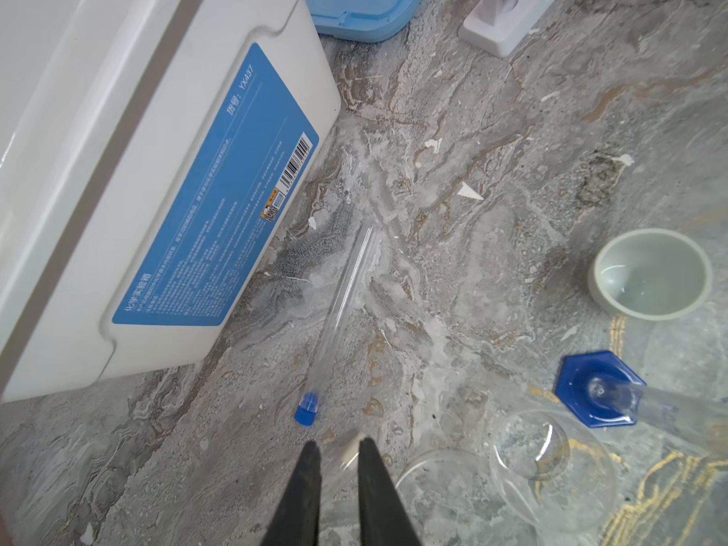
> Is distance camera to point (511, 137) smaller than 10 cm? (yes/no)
No
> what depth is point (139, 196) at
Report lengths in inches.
The camera is 6.1 in from point (139, 196).
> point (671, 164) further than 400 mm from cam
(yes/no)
No
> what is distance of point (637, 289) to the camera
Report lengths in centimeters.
The camera is 19.8 cm from point (637, 289).
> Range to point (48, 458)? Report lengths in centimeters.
Around 32.8 cm.
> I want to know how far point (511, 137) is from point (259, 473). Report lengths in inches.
12.6 in
